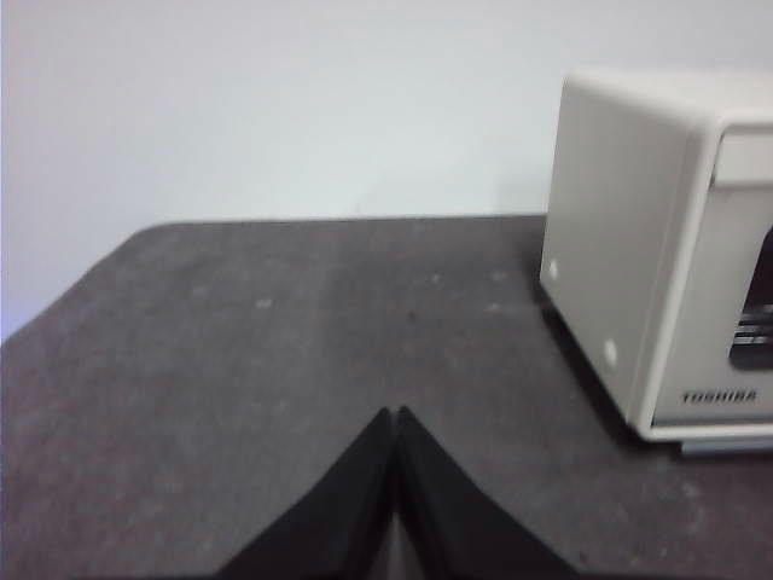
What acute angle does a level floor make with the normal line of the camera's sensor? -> 26°
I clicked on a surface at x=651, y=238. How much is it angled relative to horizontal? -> 90°
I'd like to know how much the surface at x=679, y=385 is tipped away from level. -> 87°
